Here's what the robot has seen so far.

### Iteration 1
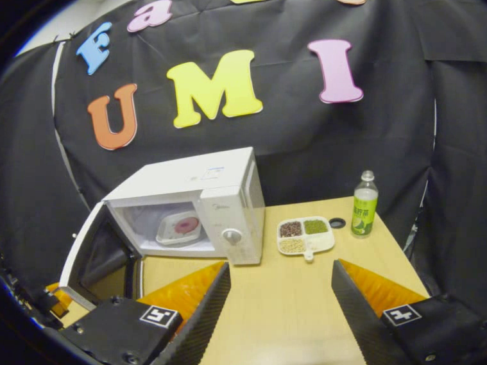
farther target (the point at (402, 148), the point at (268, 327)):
The point at (402, 148)

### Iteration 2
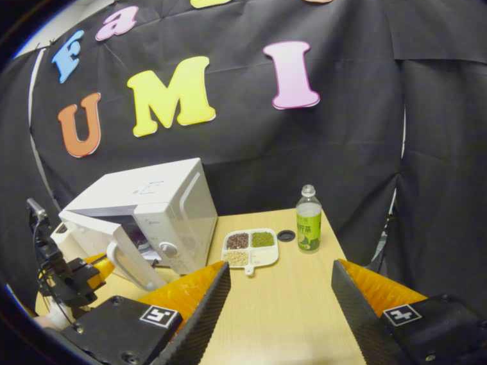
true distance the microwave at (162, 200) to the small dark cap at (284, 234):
372 mm

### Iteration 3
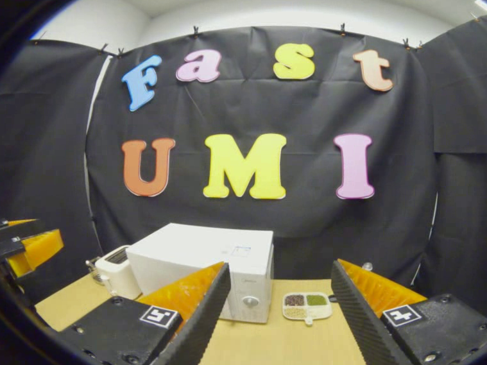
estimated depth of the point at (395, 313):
54 mm
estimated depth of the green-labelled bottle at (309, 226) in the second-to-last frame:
448 mm
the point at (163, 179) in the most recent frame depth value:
882 mm
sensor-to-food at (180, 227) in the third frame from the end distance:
642 mm
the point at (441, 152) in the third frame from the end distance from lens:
546 mm
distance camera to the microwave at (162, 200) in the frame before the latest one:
404 mm
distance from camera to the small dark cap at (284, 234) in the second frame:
586 mm
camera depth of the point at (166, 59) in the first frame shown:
659 mm
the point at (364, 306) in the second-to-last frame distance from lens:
69 mm
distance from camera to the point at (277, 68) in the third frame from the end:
639 mm
